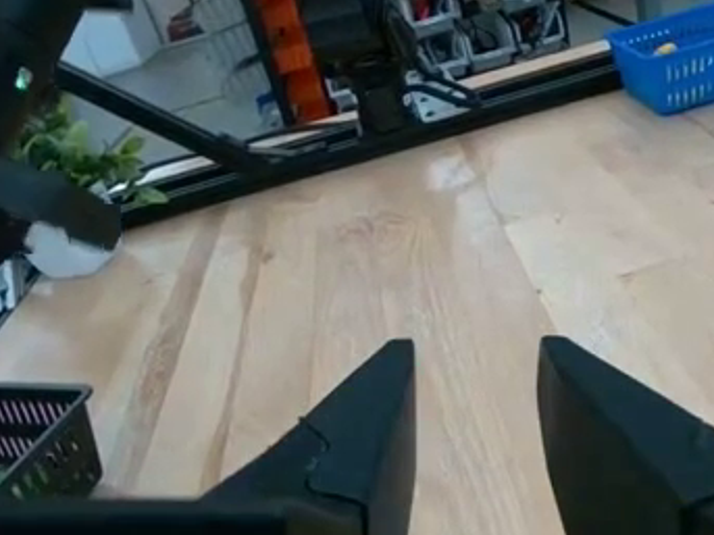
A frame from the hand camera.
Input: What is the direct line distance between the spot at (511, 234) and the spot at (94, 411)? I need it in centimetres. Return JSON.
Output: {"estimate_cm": 29.4}
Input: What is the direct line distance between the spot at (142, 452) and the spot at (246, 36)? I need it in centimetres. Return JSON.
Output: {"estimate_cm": 258.9}
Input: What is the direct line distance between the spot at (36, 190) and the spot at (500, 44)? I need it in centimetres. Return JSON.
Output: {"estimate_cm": 215.4}
